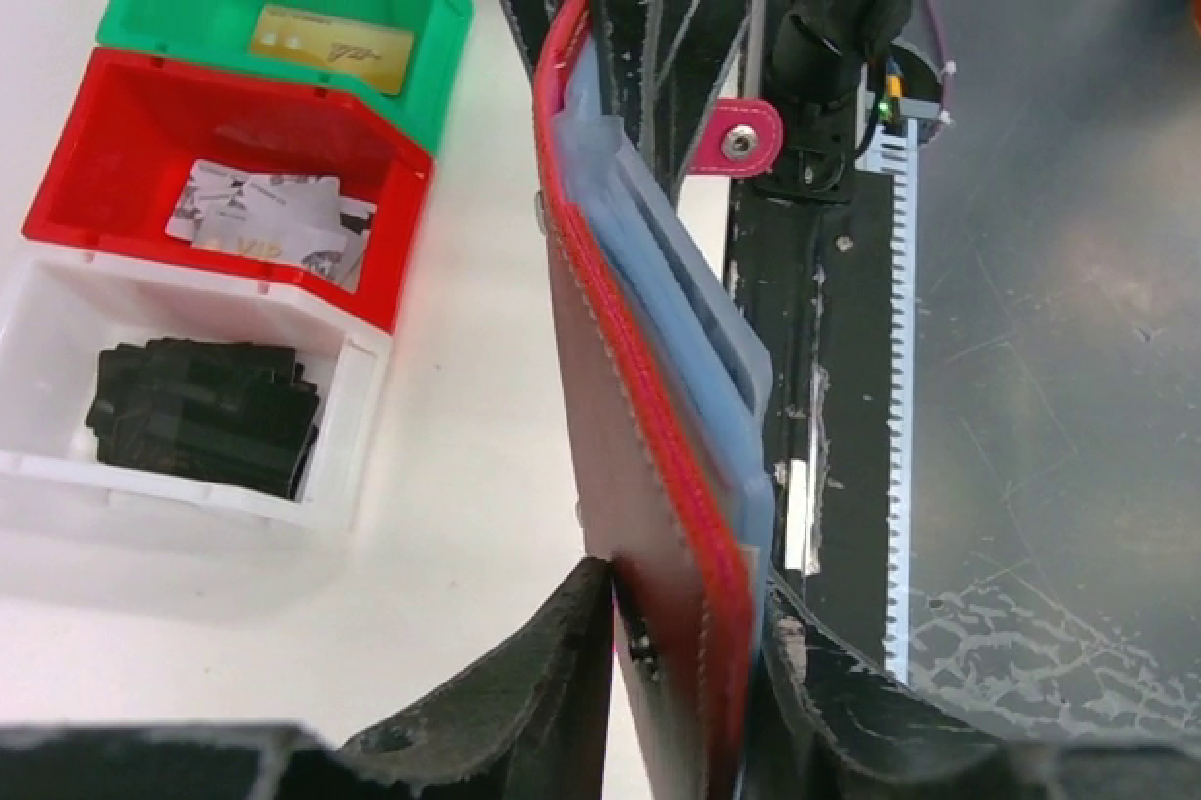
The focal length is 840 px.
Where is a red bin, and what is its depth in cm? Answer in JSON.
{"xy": [138, 136], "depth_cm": 49.0}
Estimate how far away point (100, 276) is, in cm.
43.6
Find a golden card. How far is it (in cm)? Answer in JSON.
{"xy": [333, 35], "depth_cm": 56.1}
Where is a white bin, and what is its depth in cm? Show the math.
Position in the image: (32, 331)
Edge pixels: (148, 497), (189, 269)
Span in pixels = sqrt((189 - 148)**2 + (497 - 269)**2) = 232 px
Real span ~ 12.2 cm
Depth = focal length * real span / span in pixels = 840 * 12.2 / 232 = 44.2 cm
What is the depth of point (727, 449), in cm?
9.6
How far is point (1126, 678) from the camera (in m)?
0.525
